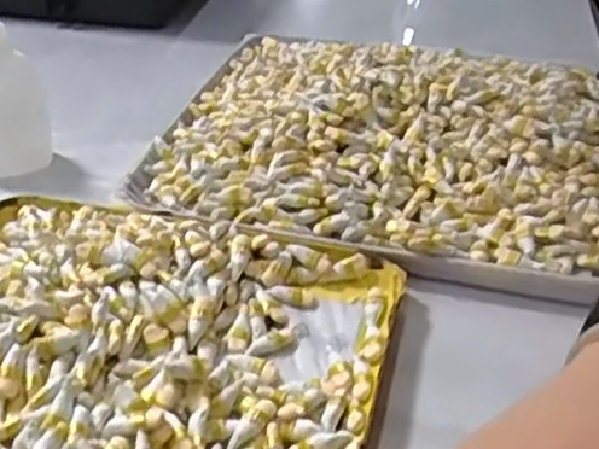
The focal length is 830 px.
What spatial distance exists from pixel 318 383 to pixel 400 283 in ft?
0.216

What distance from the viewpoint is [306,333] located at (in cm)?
33.1

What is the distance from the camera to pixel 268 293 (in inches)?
13.58

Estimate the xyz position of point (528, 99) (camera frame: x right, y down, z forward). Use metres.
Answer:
(0.123, -0.068, 0.453)

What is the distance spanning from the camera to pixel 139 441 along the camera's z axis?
0.263 m

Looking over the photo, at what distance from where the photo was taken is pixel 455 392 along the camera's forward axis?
313 mm

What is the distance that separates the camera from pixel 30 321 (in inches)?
11.72

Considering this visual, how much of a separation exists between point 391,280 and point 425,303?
0.062 feet

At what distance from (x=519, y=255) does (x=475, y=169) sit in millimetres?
66

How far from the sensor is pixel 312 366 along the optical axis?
0.316m

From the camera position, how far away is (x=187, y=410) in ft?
0.944

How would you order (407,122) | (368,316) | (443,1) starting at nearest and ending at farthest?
(368,316), (407,122), (443,1)

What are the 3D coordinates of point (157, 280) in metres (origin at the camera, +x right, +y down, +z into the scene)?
(-0.058, 0.023, 0.335)

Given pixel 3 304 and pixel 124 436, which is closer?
pixel 124 436

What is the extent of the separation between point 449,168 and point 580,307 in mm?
102

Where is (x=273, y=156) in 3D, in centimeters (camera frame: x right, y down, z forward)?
(-1.3, -3.4, 40.8)

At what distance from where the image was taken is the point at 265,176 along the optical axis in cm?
39.9

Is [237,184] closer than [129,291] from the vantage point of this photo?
No

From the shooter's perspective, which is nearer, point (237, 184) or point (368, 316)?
point (368, 316)

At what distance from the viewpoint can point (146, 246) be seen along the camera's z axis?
346 millimetres

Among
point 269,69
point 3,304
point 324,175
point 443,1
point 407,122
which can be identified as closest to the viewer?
point 3,304

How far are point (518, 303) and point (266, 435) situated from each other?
0.434ft

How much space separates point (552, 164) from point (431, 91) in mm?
78
